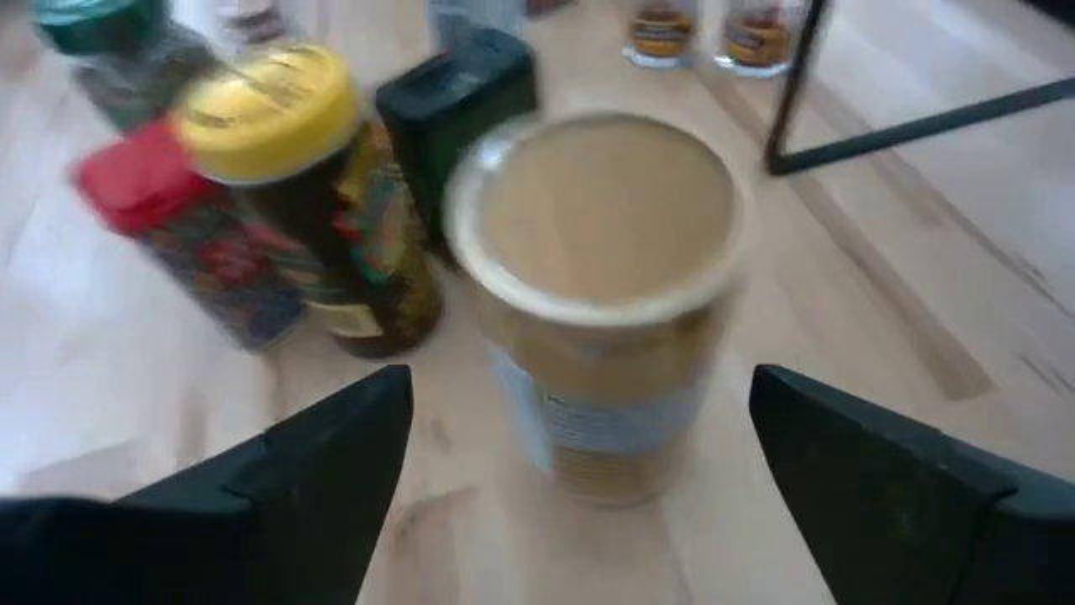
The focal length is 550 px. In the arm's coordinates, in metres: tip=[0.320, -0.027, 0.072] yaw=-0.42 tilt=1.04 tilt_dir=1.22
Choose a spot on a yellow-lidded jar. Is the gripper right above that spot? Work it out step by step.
Yellow-lidded jar: at (296, 185)
Where the gripper would land: (587, 390)
Offset right in the picture ~ -0.075 m
Offset up in the picture ~ 0.062 m
Picture right, in the arm's axes = (cos(yaw), sin(yaw)) = (cos(-0.42), sin(-0.42)) = (0.913, -0.408)
Picture up, in the arm's axes = (-sin(yaw), cos(yaw)) = (0.408, 0.913)
Move = offset right * picture right + offset up * picture up = -0.075 * (0.913, -0.408) + 0.062 * (0.408, 0.913) = (-0.043, 0.087) m
Goal = tip + move = (0.320, -0.027) + (-0.043, 0.087) = (0.277, 0.060) m
Distance to move = sqrt((-0.043)**2 + 0.087**2) = 0.097 m
Lined up (within 0.02 m)? 0.097 >= 0.02, so no
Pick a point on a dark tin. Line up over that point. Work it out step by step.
Dark tin: at (454, 93)
Where the gripper would land: (587, 390)
Offset right in the picture ~ -0.040 m
Offset up in the picture ~ 0.120 m
Picture right, in the arm's axes = (cos(yaw), sin(yaw)) = (cos(-0.42), sin(-0.42)) = (0.913, -0.408)
Picture up, in the arm's axes = (-sin(yaw), cos(yaw)) = (0.408, 0.913)
Move = offset right * picture right + offset up * picture up = -0.040 * (0.913, -0.408) + 0.120 * (0.408, 0.913) = (0.012, 0.126) m
Goal = tip + move = (0.320, -0.027) + (0.012, 0.126) = (0.332, 0.099) m
Distance to move = sqrt(0.012**2 + 0.126**2) = 0.127 m
Lined up before the move (within 0.02 m)? 0.127 >= 0.02, so no
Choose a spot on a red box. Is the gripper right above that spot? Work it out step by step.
Red box: at (185, 219)
Where the gripper would land: (587, 390)
Offset right in the picture ~ -0.128 m
Offset up in the picture ~ 0.078 m
Picture right, in the arm's axes = (cos(yaw), sin(yaw)) = (cos(-0.42), sin(-0.42)) = (0.913, -0.408)
Picture up, in the arm's axes = (-sin(yaw), cos(yaw)) = (0.408, 0.913)
Move = offset right * picture right + offset up * picture up = -0.128 * (0.913, -0.408) + 0.078 * (0.408, 0.913) = (-0.085, 0.123) m
Goal = tip + move = (0.320, -0.027) + (-0.085, 0.123) = (0.235, 0.096) m
Distance to move = sqrt((-0.085)**2 + 0.123**2) = 0.150 m
Lined up (within 0.02 m)? 0.150 >= 0.02, so no
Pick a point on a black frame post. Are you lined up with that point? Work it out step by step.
Black frame post: at (797, 84)
Where the gripper would land: (587, 390)
Offset right in the picture ~ 0.094 m
Offset up in the picture ~ 0.153 m
Picture right, in the arm's axes = (cos(yaw), sin(yaw)) = (cos(-0.42), sin(-0.42)) = (0.913, -0.408)
Picture up, in the arm's axes = (-sin(yaw), cos(yaw)) = (0.408, 0.913)
Move = offset right * picture right + offset up * picture up = 0.094 * (0.913, -0.408) + 0.153 * (0.408, 0.913) = (0.148, 0.101) m
Goal = tip + move = (0.320, -0.027) + (0.148, 0.101) = (0.468, 0.074) m
Distance to move = sqrt(0.148**2 + 0.101**2) = 0.179 m
Lined up (within 0.02 m)? 0.179 >= 0.02, so no
